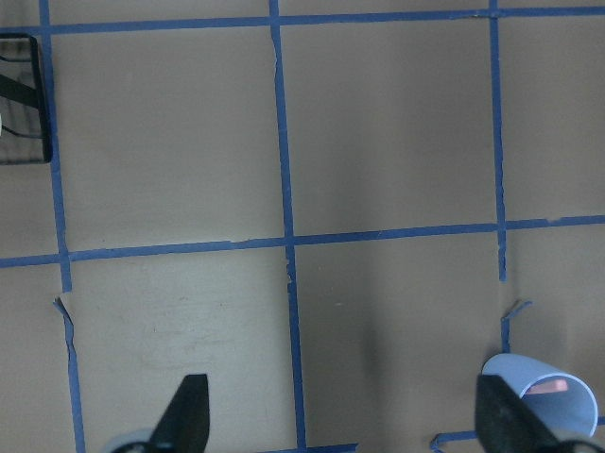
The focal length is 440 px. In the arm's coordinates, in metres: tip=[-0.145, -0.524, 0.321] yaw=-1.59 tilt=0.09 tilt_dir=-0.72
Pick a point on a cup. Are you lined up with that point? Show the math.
Cup: pixel (558, 396)
Going straight down, the gripper lands at: (298, 270)
Offset right in the picture ~ 0.260 m
Offset up in the picture ~ -0.127 m
Picture right, in the arm's axes = (cos(yaw), sin(yaw)) = (cos(-1.59), sin(-1.59)) = (-0.019, -1.000)
Picture up, in the arm's axes = (-sin(yaw), cos(yaw)) = (1.000, -0.019)
Move = offset right * picture right + offset up * picture up = 0.260 * (-0.019, -1.000) + (-0.127) * (1.000, -0.019) = (-0.132, -0.258) m
New position = tip + move = (-0.145, -0.524) + (-0.132, -0.258) = (-0.277, -0.782) m
Distance to move = sqrt((-0.132)**2 + (-0.258)**2) = 0.290 m
Lined up (within 0.02 m)? 0.290 >= 0.02, so no
